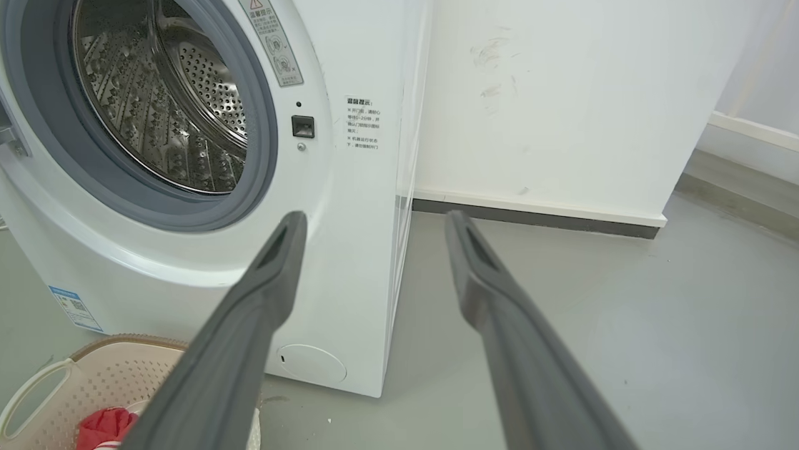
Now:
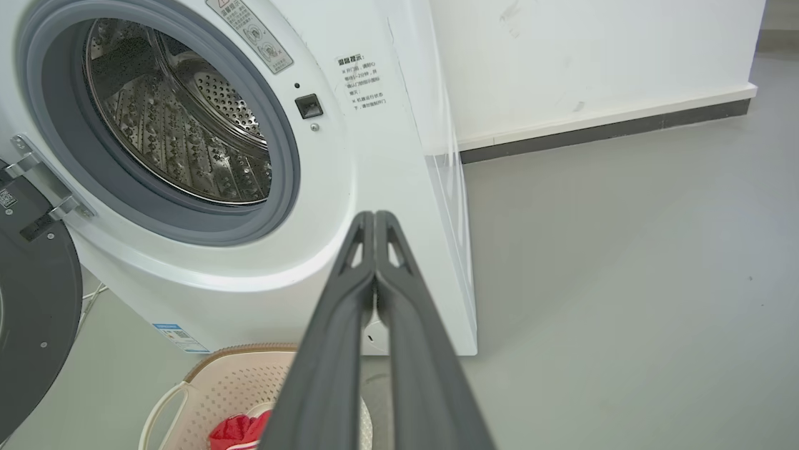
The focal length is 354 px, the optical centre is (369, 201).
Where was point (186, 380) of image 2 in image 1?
[72, 358]
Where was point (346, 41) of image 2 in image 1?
[361, 85]
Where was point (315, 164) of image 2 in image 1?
[289, 179]
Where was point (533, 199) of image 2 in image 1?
hidden
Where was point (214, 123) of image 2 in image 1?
[183, 96]
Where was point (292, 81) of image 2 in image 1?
[295, 99]
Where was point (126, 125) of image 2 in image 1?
[91, 70]
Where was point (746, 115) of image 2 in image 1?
[653, 240]
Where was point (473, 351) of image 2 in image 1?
[377, 394]
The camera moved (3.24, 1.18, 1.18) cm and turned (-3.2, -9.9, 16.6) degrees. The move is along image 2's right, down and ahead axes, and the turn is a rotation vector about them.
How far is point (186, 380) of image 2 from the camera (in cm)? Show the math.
In image 1: (72, 358)
Lens distortion: too large to triangulate
Estimated depth ≈ 55.4 cm
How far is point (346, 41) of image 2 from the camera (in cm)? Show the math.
In image 1: (361, 85)
Lens distortion: small
With the camera's turn undone = (361, 85) rotated by (3.2, 9.9, -16.6) degrees = (385, 61)
Shift in x = 385 − 346 = 39 px
Pixels from centre = 385 − 369 = 16 px
Depth = (focal length × move right − pixels from centre × move ahead) / shift = (354 × 3.24 − 16 × 1.18) / 39 = (1146.96 − 18.88) / 39 = 1128.08 / 39 = 28.9 cm
